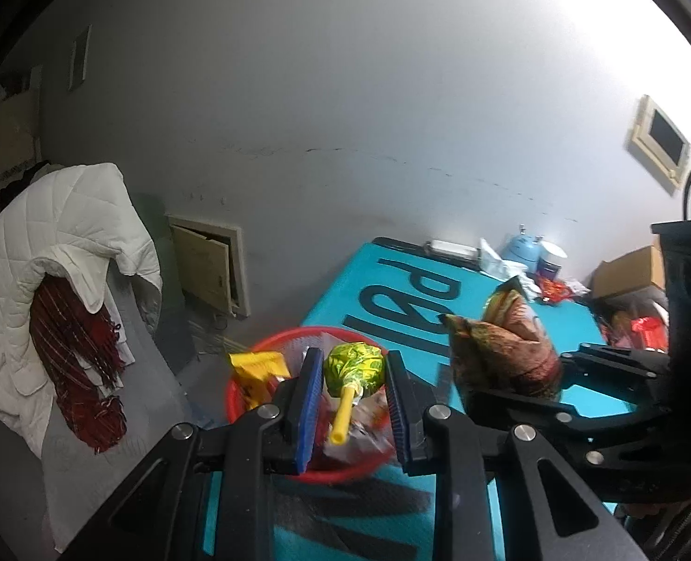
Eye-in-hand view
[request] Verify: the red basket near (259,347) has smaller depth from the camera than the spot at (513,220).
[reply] yes
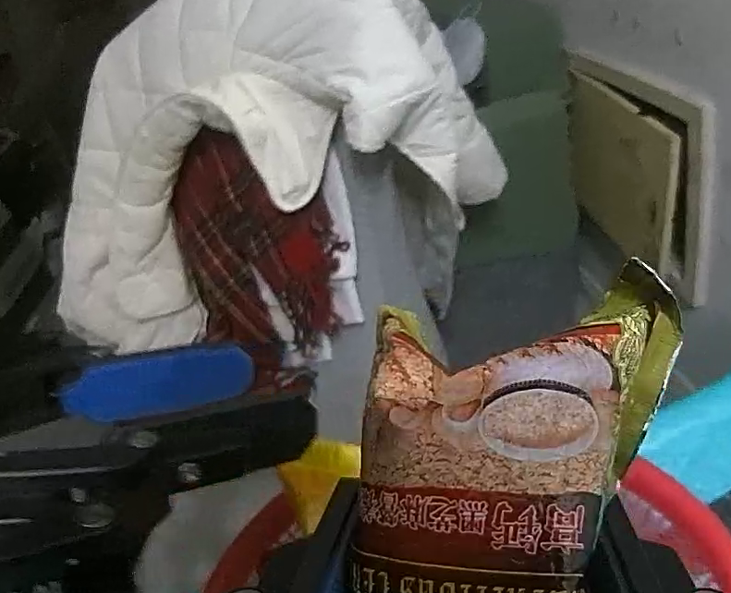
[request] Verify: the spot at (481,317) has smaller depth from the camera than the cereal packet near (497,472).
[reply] no
